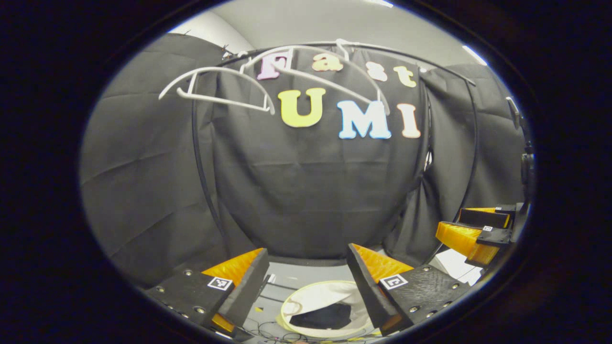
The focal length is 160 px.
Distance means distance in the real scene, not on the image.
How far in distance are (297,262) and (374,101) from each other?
4.970 feet

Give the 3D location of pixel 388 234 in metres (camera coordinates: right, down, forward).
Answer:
(0.694, 0.576, 1.050)

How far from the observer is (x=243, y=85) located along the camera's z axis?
92.3 centimetres

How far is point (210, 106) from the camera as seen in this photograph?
0.884 meters

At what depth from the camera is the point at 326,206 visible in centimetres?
99.2

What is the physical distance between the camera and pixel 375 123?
2.933 ft

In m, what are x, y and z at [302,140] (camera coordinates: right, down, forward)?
(-0.020, -0.245, 0.961)

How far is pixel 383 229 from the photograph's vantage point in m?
1.020

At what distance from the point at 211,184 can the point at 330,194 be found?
0.829m

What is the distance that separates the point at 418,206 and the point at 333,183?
740 mm

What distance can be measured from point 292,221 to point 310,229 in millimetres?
142

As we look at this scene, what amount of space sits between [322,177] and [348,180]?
176mm

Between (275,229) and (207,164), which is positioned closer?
(207,164)

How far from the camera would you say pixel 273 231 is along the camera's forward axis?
41.54 inches

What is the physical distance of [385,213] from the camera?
969mm

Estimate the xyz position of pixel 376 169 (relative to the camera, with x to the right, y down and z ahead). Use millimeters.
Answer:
(463, -33, 928)

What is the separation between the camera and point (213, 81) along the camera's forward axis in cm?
86.3

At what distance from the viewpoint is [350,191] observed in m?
0.964

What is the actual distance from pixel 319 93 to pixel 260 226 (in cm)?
116.8

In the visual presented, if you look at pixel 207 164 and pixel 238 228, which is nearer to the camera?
pixel 207 164
